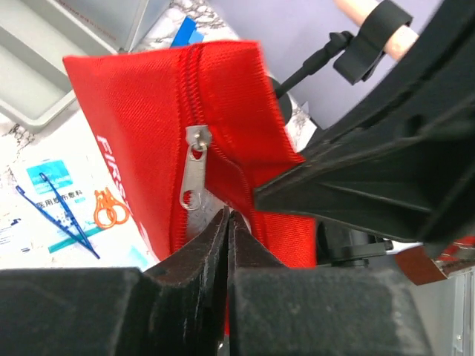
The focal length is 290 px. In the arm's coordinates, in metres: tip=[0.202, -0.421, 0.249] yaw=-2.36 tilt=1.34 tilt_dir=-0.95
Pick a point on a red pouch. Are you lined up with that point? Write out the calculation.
Red pouch: pixel (141, 99)
Spot straight below the gripper: (124, 268)
Gap right in the picture ≈ -0.056 m, ignoring height (the point only appears right of the landing spot because of the viewpoint)
Gap up in the picture ≈ 0.032 m
Picture right, in the arm's axes = (cos(yaw), sin(yaw)) = (cos(-2.36), sin(-2.36)) = (-0.710, -0.704)
Picture up, in the arm's axes = (-sin(yaw), cos(yaw)) = (0.704, -0.710)
Move = gap right × picture right + gap up × picture up = -0.056 × (-0.710, -0.704) + 0.032 × (0.704, -0.710) = (0.062, 0.017) m
Goal = tip + move = (0.202, -0.421) + (0.062, 0.017) = (0.264, -0.404) m
Length of the move = √(0.062² + 0.017²) = 0.064 m
Lined up (within 0.02 m)? 0.064 ≥ 0.02, so no
